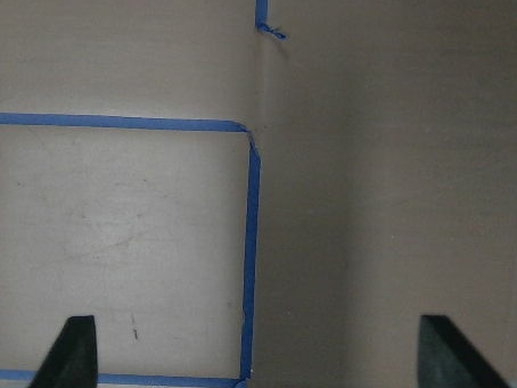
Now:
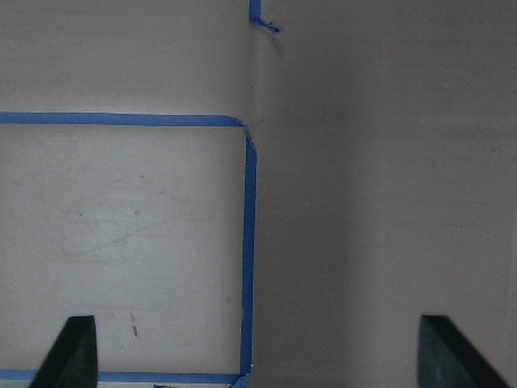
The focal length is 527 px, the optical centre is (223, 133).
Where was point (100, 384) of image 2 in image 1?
[100, 385]
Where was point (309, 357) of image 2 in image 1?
[308, 363]
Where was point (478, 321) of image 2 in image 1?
[479, 330]
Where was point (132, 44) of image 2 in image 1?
[138, 48]
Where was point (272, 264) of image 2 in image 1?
[274, 270]
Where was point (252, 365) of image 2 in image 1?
[252, 370]
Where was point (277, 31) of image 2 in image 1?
[283, 37]
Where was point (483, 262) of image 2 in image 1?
[485, 272]
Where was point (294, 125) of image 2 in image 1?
[298, 132]
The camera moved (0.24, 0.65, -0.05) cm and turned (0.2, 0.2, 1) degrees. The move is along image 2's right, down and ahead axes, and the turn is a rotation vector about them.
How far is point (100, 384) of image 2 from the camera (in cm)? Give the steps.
Same point in image 1: (100, 385)
Lens distortion: small
With the camera's turn undone = (100, 385) rotated by (-0.2, -0.2, -1) degrees = (102, 390)
Parallax in y = 390 - 384 = 6 px, too small to triangulate
Estimated depth ~ 48.8 cm
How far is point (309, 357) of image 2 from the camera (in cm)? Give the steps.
Same point in image 1: (308, 363)
Lens distortion: small
With the camera's turn undone = (308, 363) rotated by (-0.2, -0.2, -1) degrees = (310, 364)
Parallax in y = 364 - 357 = 7 px, too small to triangulate
Estimated depth ~ 48.5 cm
